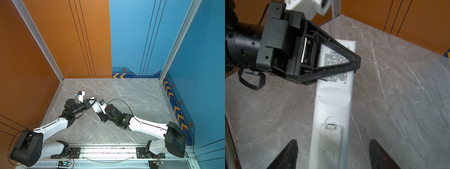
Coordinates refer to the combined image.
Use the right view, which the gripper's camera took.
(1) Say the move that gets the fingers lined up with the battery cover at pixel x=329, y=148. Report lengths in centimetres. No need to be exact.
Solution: left: 0 / down: 3
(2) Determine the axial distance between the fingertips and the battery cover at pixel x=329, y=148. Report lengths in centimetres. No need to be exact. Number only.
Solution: 2
